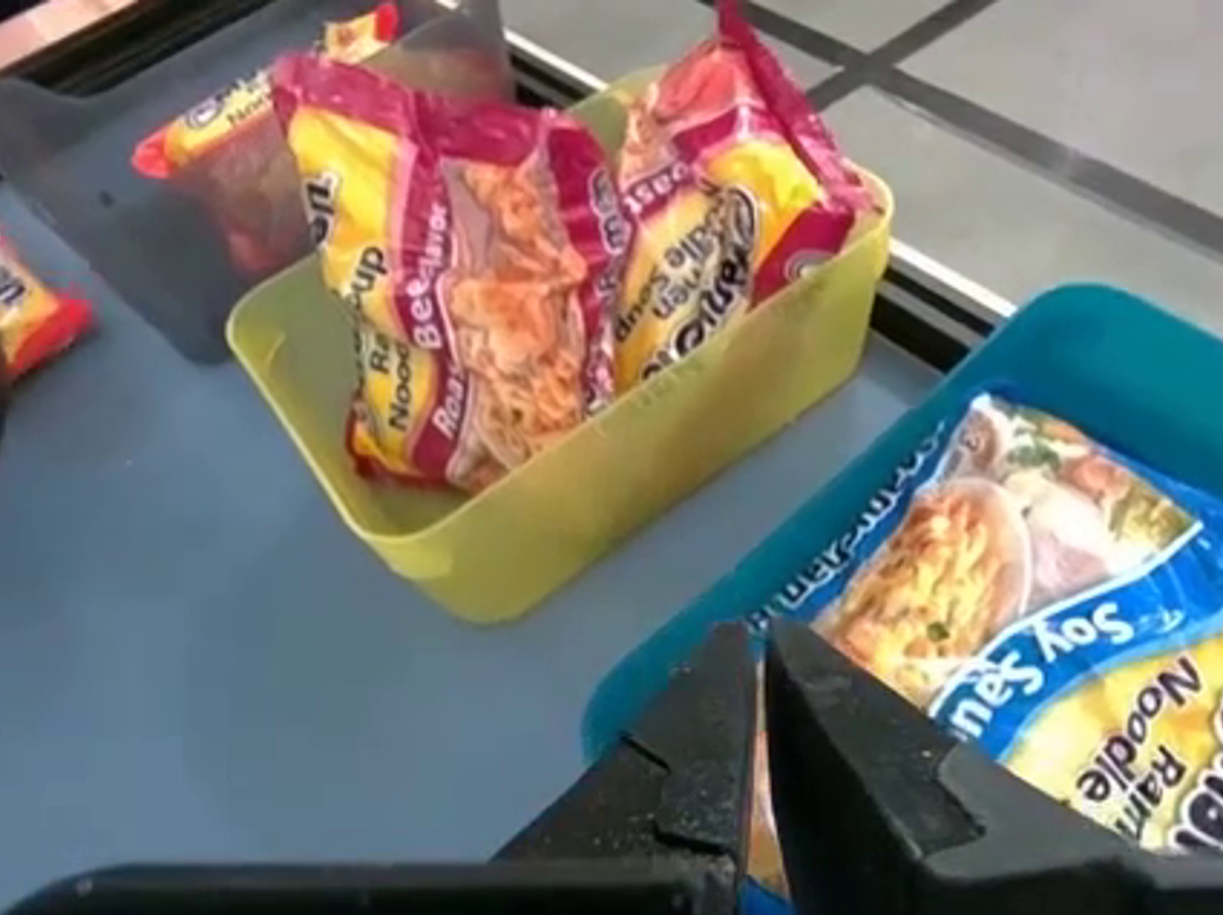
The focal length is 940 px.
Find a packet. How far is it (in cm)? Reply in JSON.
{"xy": [464, 205], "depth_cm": 25.7}
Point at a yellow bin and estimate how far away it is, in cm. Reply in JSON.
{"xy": [490, 548], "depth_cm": 25.8}
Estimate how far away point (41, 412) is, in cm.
38.4
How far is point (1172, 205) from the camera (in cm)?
151.6
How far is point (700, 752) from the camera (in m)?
0.073
